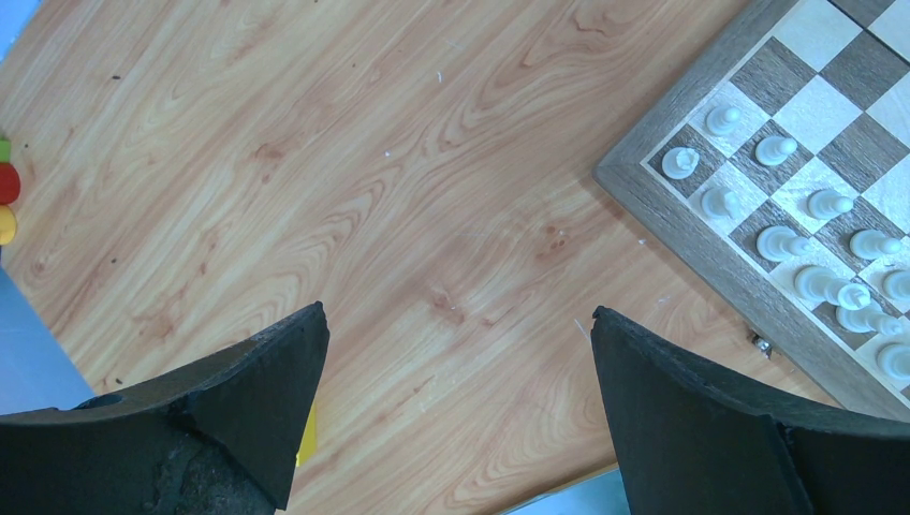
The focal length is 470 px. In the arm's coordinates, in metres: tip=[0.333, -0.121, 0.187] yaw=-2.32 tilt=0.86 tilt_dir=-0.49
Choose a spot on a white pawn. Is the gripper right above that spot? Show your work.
White pawn: at (781, 244)
Going straight down, the gripper lands at: (529, 271)
Gap right in the picture ~ 0.139 m
Gap up in the picture ~ 0.023 m
Picture right, in the arm's axes = (cos(yaw), sin(yaw)) = (cos(-2.32), sin(-2.32)) = (-0.681, -0.732)
Picture up, in the arm's axes = (-sin(yaw), cos(yaw)) = (0.732, -0.681)
Move = gap right * picture right + gap up * picture up = 0.139 * (-0.681, -0.732) + 0.023 * (0.732, -0.681) = (-0.078, -0.117) m
Goal = tip + move = (0.333, -0.121) + (-0.078, -0.117) = (0.255, -0.238) m
Length of the move = sqrt((-0.078)**2 + (-0.117)**2) = 0.141 m
Lined up (within 0.02 m)? 0.141 >= 0.02, so no
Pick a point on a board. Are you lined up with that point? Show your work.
Board: at (804, 63)
Going straight down, the gripper lands at: (529, 271)
Gap right in the picture ~ 0.147 m
Gap up in the picture ~ 0.119 m
Picture right, in the arm's axes = (cos(yaw), sin(yaw)) = (cos(-2.32), sin(-2.32)) = (-0.681, -0.732)
Picture up, in the arm's axes = (-sin(yaw), cos(yaw)) = (0.732, -0.681)
Move = gap right * picture right + gap up * picture up = 0.147 * (-0.681, -0.732) + 0.119 * (0.732, -0.681) = (-0.013, -0.189) m
Goal = tip + move = (0.333, -0.121) + (-0.013, -0.189) = (0.320, -0.310) m
Length of the move = sqrt((-0.013)**2 + (-0.189)**2) = 0.189 m
Lined up (within 0.02 m)? 0.189 >= 0.02, so no
